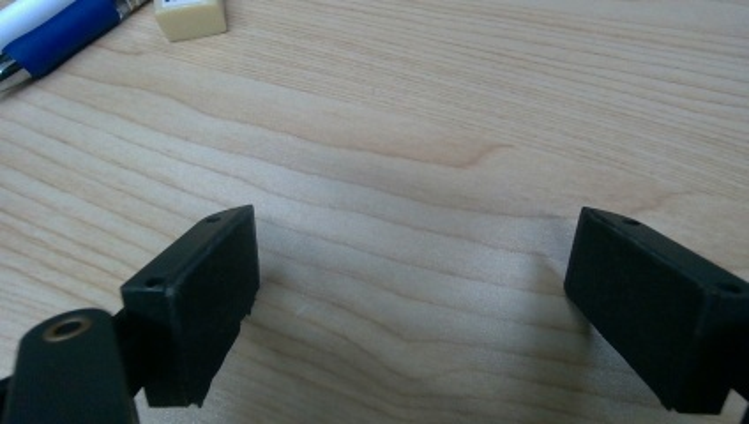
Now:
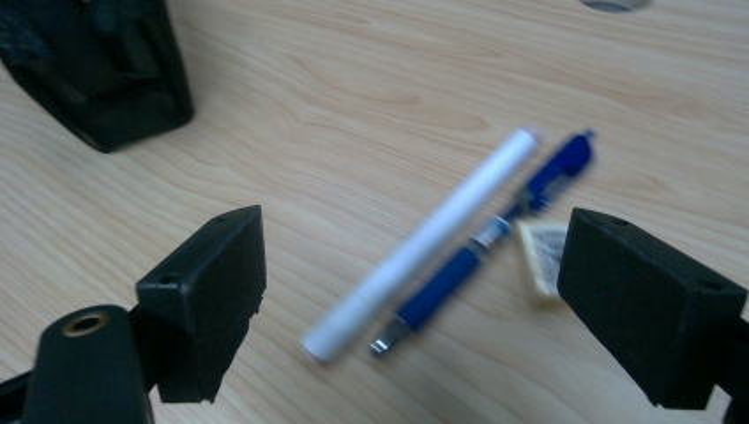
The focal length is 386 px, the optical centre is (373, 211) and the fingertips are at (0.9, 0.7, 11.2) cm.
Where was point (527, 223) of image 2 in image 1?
out of view
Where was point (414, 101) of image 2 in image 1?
out of view
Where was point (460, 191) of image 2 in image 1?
out of view
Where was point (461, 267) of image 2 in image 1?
[94, 15]
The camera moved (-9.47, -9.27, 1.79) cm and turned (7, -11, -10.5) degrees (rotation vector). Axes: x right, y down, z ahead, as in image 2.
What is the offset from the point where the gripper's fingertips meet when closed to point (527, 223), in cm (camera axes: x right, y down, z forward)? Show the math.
Same point in image 1: out of view, so can't triangulate
Depth ≈ 15.4 cm
Right of the camera = (x − centre x) × depth / focal length = (527 − 373) × 15.4 / 386 = 6.1 cm
Down from the camera = (y − centre y) × depth / focal length = (223 − 211) × 15.4 / 386 = 0.5 cm
Offset = (right, down, depth) − fingertips = (6.1, 0.5, 15.4) − (0.9, 0.7, 11.2) = (5.2, -0.2, 4.2) cm
Would closing now pinch that exact spot? no
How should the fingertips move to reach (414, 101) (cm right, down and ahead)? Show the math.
Same point in image 1: out of view, so can't triangulate
Depth ≈ 22.0 cm
Right of the camera = (x − centre x) × depth / focal length = (414 − 373) × 22.0 / 386 = 2.3 cm
Down from the camera = (y − centre y) × depth / focal length = (101 − 211) × 22.0 / 386 = -6.3 cm
Offset = (right, down, depth) − fingertips = (2.3, -6.3, 22.0) − (0.9, 0.7, 11.2) = (1.4, -7.0, 10.8) cm
Would closing now pinch that exact spot? no
